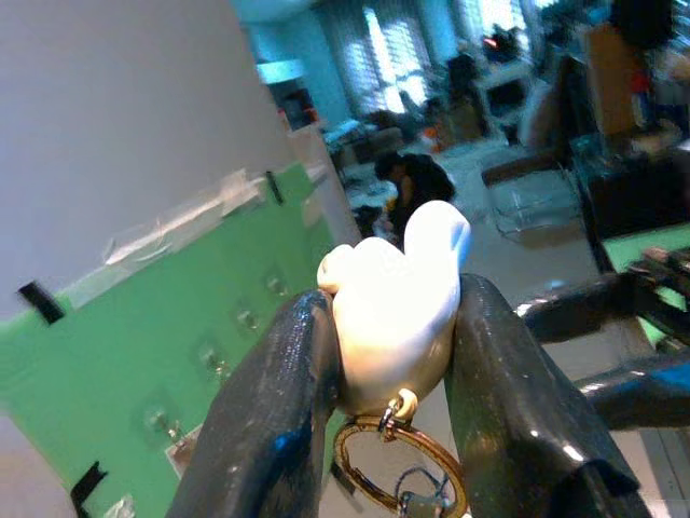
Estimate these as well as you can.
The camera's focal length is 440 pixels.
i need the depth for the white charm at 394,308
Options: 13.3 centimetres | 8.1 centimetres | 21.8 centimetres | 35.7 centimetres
8.1 centimetres
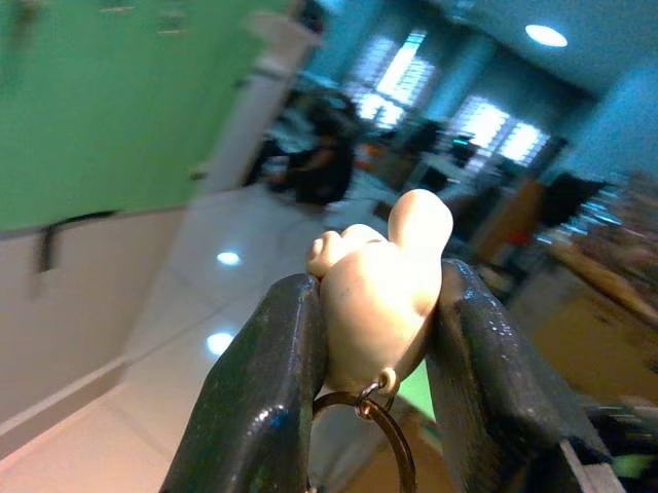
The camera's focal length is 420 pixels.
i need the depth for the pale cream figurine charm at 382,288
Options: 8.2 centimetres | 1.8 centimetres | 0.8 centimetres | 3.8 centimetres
8.2 centimetres
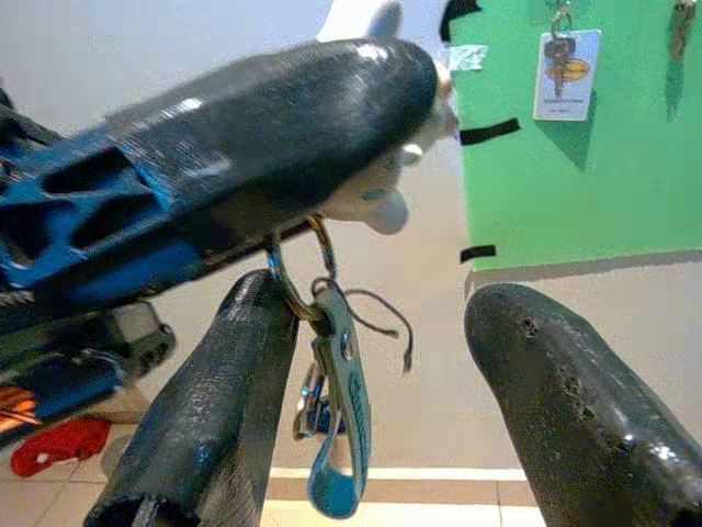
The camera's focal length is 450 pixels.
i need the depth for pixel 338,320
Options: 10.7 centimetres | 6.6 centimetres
10.7 centimetres
